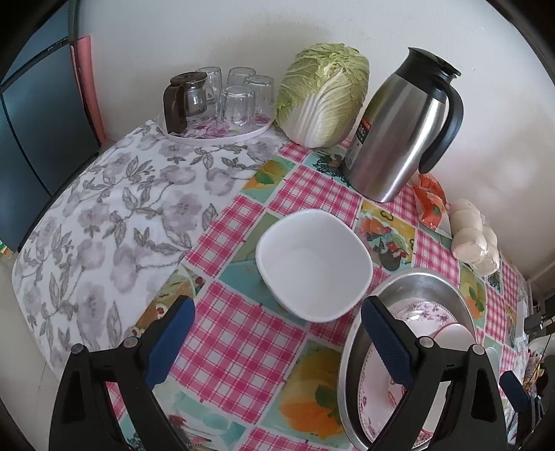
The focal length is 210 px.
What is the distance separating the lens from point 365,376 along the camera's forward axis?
0.163 metres

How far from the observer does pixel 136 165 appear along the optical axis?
311 millimetres

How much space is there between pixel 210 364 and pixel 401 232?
342mm

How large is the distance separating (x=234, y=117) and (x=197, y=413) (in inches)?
17.94

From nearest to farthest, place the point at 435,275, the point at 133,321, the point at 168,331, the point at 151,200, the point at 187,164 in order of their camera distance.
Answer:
1. the point at 168,331
2. the point at 133,321
3. the point at 435,275
4. the point at 151,200
5. the point at 187,164

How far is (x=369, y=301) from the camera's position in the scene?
0.334 ft

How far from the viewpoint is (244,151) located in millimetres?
361

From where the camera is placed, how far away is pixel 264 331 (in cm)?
21.7

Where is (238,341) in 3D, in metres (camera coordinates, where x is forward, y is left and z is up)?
(0.207, 0.041, -0.111)

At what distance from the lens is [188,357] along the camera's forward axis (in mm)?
187

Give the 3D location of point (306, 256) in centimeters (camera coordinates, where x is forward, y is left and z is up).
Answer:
(26.4, -3.7, -2.3)

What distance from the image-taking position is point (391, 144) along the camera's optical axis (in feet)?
0.861

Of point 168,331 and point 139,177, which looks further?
point 139,177

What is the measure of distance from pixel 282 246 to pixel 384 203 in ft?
0.769

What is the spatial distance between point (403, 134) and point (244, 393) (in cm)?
38.5

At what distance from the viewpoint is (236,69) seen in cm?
38.6

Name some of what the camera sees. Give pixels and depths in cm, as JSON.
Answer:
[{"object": "steel basin", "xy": [409, 284], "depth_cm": 21.3}, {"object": "square white bowl", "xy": [314, 265], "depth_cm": 25.9}]

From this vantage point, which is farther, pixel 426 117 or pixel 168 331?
pixel 426 117
